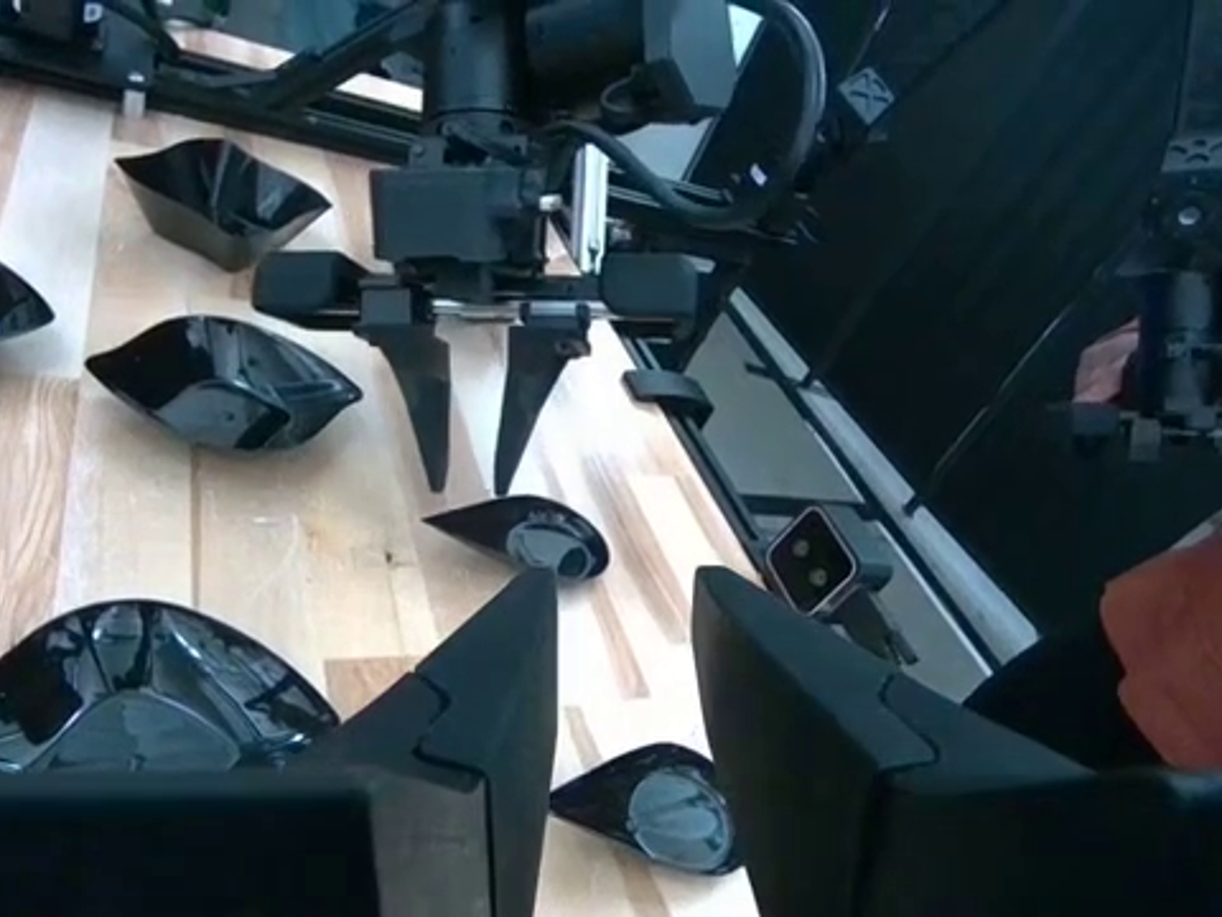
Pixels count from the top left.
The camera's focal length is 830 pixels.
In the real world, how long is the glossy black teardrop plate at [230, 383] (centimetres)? 8.8
